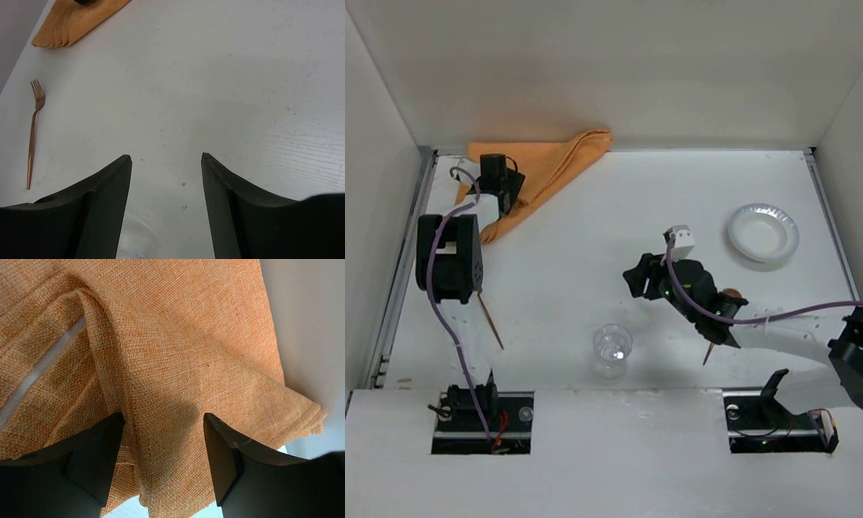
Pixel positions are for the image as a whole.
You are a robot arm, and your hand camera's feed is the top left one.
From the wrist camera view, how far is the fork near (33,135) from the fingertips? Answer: Close to 363 millimeters.
